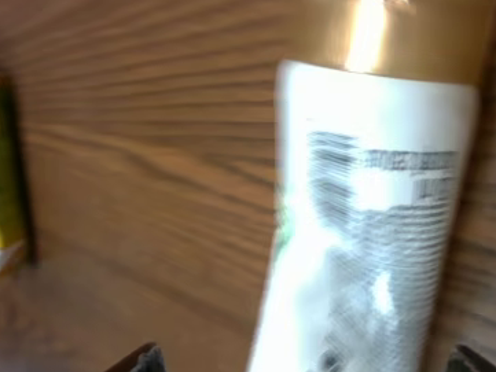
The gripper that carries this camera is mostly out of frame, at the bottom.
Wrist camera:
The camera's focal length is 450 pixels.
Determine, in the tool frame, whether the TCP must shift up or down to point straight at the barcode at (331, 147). up
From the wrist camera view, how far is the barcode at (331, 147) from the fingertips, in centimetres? 4.9
